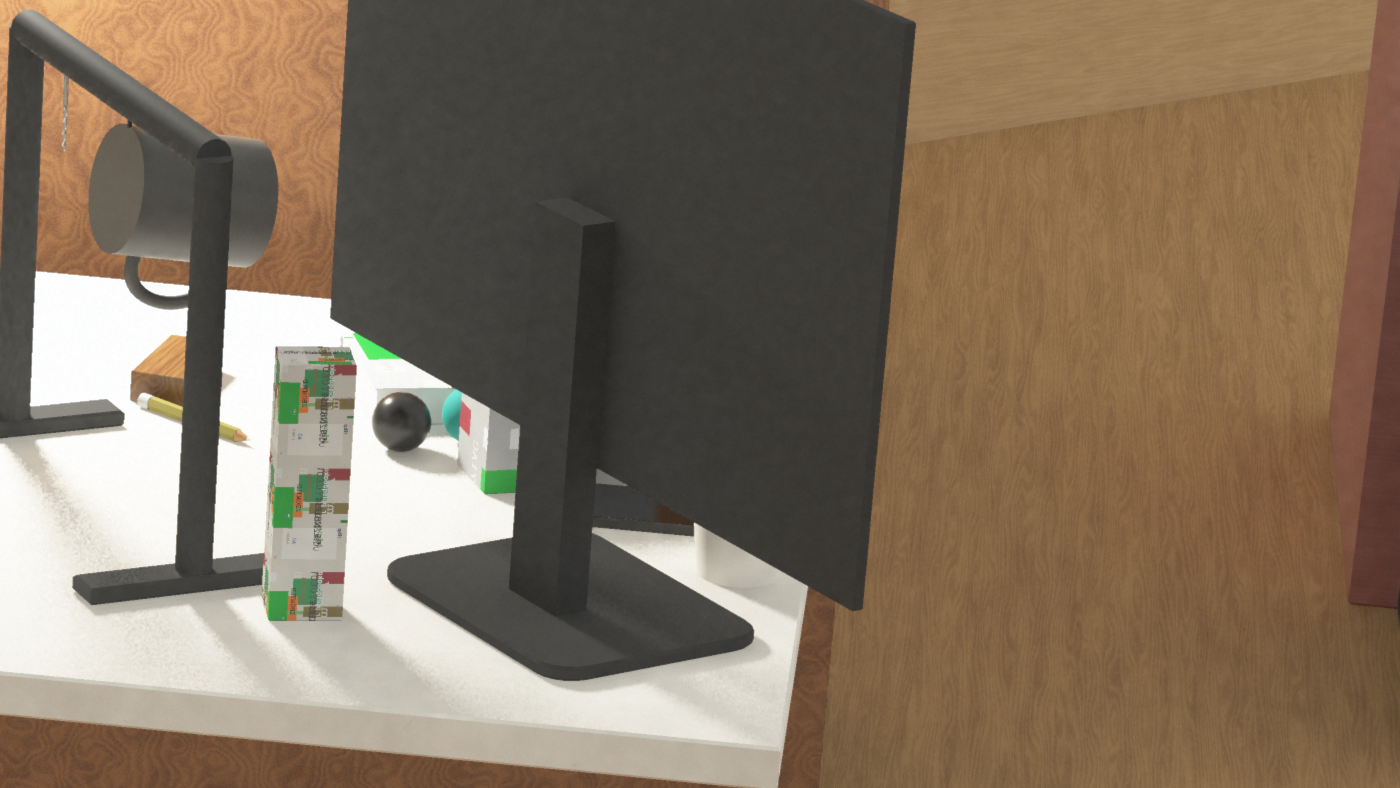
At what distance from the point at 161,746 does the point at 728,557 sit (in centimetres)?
94.0

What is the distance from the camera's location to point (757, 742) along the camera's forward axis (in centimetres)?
360.2

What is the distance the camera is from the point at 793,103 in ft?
11.509

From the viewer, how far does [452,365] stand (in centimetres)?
386.5

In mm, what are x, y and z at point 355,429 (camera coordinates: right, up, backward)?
(-248, -26, -4101)

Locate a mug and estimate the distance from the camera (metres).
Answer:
(161, 202), 3.787 metres

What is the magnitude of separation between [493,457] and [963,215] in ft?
11.887

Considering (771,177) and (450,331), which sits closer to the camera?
(771,177)

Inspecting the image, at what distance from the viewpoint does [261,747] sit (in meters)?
4.644

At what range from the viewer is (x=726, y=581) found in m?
3.857

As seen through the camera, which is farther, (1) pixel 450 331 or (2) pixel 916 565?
(2) pixel 916 565

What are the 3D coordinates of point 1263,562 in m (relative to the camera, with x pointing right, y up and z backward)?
(0.631, -0.189, -6.395)

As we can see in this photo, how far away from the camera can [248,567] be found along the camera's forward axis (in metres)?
3.791

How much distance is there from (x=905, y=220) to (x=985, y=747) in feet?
5.919

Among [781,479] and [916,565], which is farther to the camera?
[916,565]

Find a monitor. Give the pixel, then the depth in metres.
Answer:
[633,287], 3.676 metres

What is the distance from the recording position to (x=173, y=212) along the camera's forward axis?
12.443ft

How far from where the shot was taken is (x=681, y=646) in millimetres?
3721

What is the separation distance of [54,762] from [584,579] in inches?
40.35
